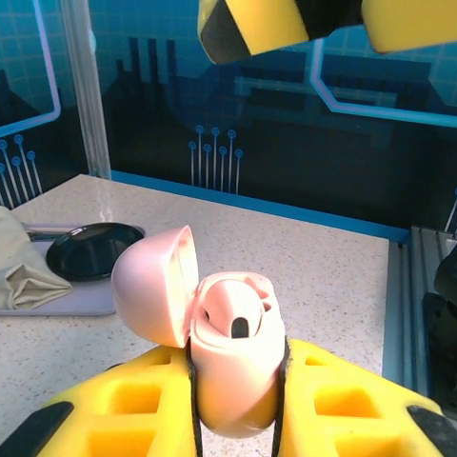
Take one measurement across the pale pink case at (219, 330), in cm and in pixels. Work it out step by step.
Physical span: about 4.5 cm
Opposite edges: (146, 237), (276, 403)
Span in the image = sqrt((276 - 146)^2 + (403 - 237)^2) = 211 px
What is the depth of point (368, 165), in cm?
69.8
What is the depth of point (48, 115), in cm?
76.7
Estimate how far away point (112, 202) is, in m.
0.767
